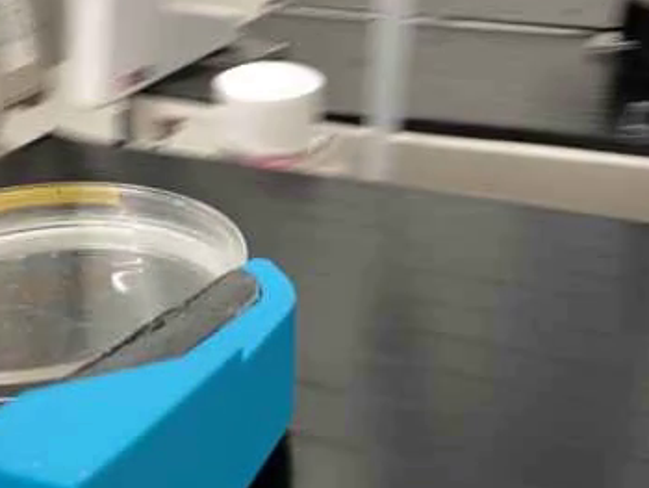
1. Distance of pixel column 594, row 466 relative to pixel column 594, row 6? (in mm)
579
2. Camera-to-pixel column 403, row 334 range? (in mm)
225
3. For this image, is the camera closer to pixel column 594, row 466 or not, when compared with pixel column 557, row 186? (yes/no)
yes
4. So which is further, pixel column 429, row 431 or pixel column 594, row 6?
pixel column 594, row 6
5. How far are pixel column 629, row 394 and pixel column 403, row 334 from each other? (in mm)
59
